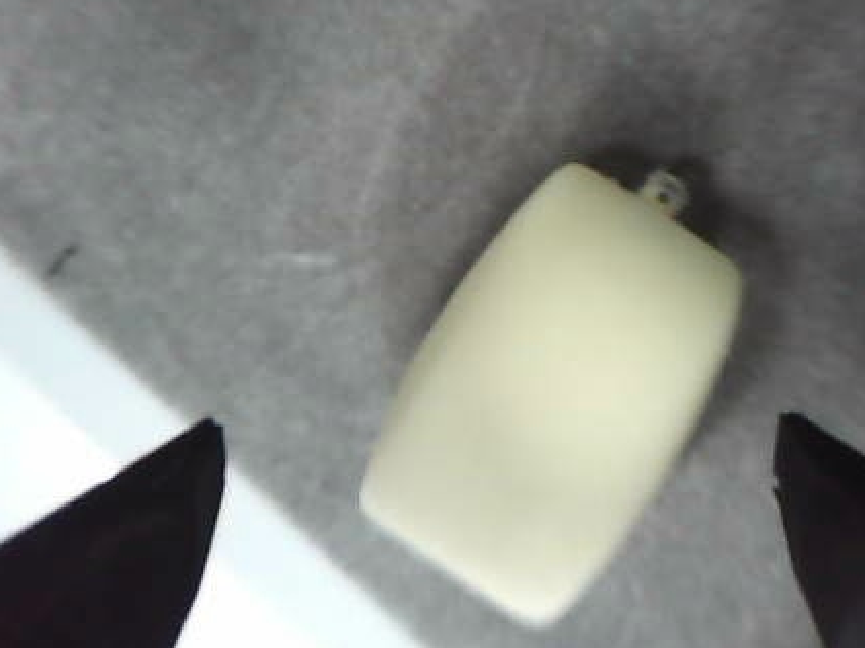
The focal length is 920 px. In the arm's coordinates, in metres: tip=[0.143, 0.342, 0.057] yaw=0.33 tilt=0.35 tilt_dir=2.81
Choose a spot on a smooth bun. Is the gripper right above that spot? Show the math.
Smooth bun: pixel (552, 390)
Spot straight below the gripper: (503, 448)
Gap right in the image ≈ 0.007 m
Gap up in the image ≈ 0.009 m
Image right, in the arm's axes = (cos(yaw), sin(yaw)) = (cos(0.33), sin(0.33)) = (0.946, 0.324)
Image up, in the arm's axes = (-sin(yaw), cos(yaw)) = (-0.324, 0.946)
Move = gap right * image right + gap up * image up = 0.007 * (0.946, 0.324) + 0.009 * (-0.324, 0.946) = (0.004, 0.011) m
Target = tip + move = (0.143, 0.342) + (0.004, 0.011) = (0.147, 0.353) m
Length of the move = sqrt(0.004^2 + 0.011^2) = 0.012 m
Lined up (within 0.02 m)? 0.012 < 0.02, so yes
